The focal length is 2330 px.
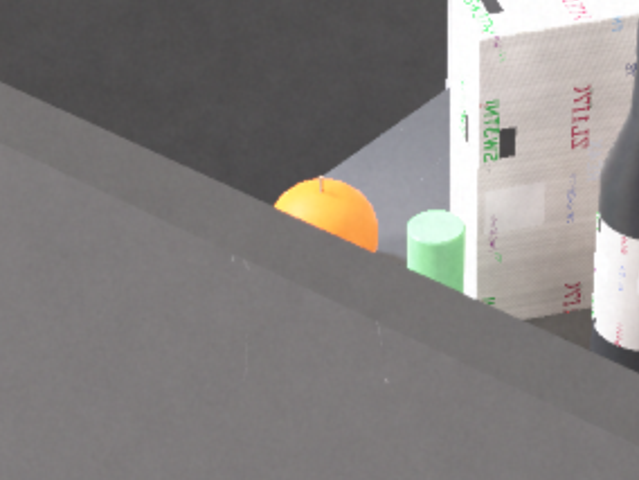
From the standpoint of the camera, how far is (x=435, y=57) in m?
2.21

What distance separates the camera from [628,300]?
128.0 cm

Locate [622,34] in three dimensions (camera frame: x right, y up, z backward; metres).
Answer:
(0.167, 0.113, -1.288)

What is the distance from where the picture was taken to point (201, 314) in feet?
1.82

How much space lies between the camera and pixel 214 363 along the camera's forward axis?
561 millimetres

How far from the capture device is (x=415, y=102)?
2209 millimetres

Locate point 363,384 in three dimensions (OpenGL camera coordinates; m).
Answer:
(0.010, -0.033, -0.527)

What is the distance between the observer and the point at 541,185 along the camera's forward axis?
4.372ft

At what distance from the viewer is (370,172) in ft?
4.99

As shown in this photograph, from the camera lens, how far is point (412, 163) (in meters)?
1.53

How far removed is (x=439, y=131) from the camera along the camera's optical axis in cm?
155.6
